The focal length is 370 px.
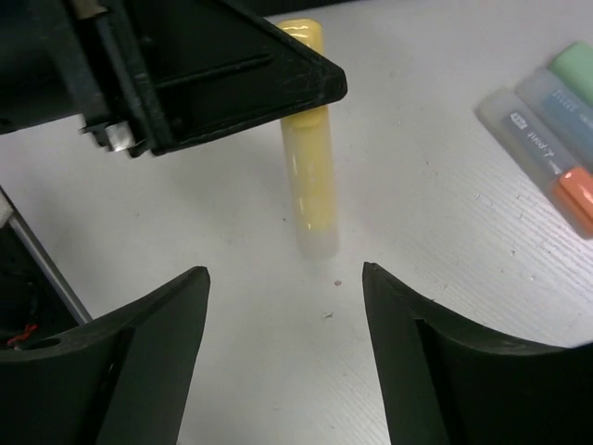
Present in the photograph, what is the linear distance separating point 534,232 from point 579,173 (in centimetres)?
4.5

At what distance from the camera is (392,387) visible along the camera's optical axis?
0.352 ft

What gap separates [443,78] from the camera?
0.279 metres

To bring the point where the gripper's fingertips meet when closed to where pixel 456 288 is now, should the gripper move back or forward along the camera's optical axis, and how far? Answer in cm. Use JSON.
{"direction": "forward", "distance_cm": 11.0}

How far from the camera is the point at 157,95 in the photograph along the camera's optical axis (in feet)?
0.417

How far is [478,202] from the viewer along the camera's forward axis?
26.0 cm

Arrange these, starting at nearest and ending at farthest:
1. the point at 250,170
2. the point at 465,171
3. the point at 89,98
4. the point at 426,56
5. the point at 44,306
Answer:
the point at 89,98
the point at 465,171
the point at 426,56
the point at 250,170
the point at 44,306

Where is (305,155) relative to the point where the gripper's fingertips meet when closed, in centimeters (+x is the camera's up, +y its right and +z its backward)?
(5.0, 0.8, -1.4)

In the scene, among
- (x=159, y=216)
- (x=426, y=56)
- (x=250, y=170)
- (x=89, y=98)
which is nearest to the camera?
(x=89, y=98)

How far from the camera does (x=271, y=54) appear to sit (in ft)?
0.466

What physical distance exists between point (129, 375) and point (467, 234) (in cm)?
24.1

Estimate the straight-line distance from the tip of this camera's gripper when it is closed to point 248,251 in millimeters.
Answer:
177

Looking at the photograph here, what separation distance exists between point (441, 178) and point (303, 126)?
155 mm

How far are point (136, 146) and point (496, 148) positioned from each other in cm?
23.9

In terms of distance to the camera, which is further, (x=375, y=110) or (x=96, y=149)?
(x=96, y=149)

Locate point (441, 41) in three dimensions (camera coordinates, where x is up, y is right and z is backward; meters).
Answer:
(0.144, 0.112, -0.283)

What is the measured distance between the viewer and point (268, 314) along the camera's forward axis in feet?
1.009

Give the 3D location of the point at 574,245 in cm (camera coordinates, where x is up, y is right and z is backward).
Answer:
(-1.3, 18.1, -23.7)

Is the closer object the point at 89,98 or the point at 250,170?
the point at 89,98

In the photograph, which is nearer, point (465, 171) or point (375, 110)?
point (465, 171)

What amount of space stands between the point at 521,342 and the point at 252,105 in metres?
0.118

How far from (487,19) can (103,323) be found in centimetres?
32.0

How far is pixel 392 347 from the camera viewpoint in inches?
4.18

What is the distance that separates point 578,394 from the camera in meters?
0.040

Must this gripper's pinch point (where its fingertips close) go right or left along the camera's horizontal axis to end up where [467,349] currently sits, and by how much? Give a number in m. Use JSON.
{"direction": "right", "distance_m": 0.035}

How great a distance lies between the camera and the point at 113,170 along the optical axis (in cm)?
39.2

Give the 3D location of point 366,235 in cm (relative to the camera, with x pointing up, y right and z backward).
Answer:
(-0.8, 5.3, -28.6)
